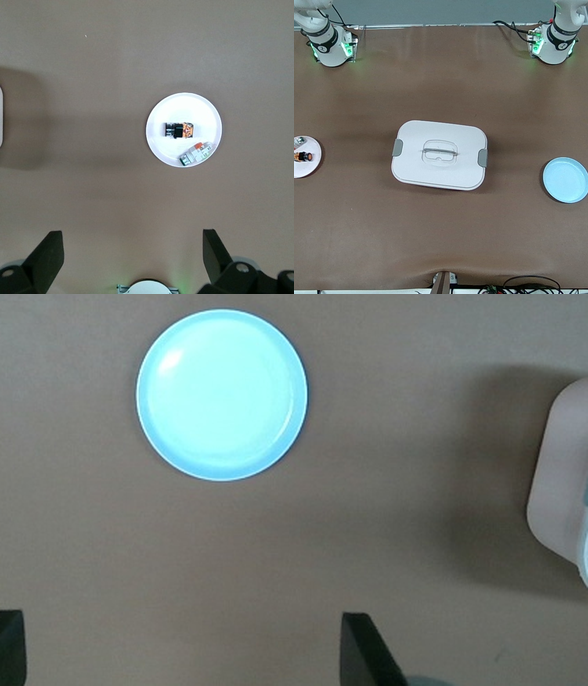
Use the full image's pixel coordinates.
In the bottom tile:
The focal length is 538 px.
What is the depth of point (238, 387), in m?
0.596
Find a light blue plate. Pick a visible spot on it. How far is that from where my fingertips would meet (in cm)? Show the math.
Where the fingertips would meet: at (182, 642), depth ≈ 16.4 cm
Light blue plate: at (222, 394), depth ≈ 59.7 cm
Ahead = object depth − fingertip depth = 59.7 − 16.4 = 43.3 cm
Right of the fingertips ≈ 1.7 cm
Down from the fingertips ≈ -11.2 cm
Total distance = √(ahead² + right² + down²) = √(43.3² + 1.7² + (-11.2)²) = 44.8 cm
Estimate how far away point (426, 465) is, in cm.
60.9
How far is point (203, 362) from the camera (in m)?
0.593
